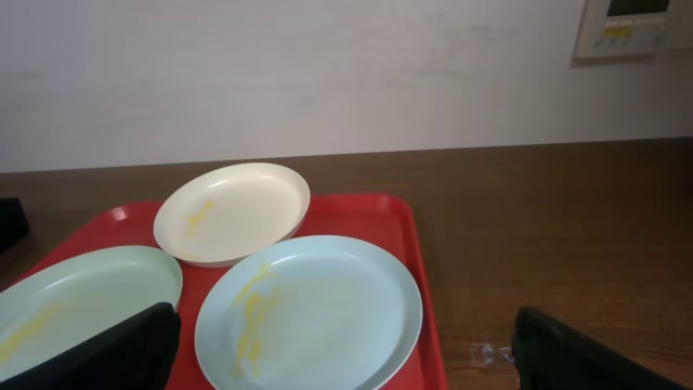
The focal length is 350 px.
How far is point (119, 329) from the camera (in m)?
0.075
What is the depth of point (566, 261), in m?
0.348
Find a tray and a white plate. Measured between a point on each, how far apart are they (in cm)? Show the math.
Tray: pixel (371, 217), depth: about 43.9 cm
White plate: pixel (316, 301), depth: about 32.1 cm
Gap in the image plane: about 9.2 cm
Depth gap = 43.9 - 32.1 = 11.8 cm
Distance = sqrt(gap in the image plane^2 + depth gap^2) = sqrt(9.2^2 + 11.8^2) = 15.0 cm
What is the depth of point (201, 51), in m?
0.555
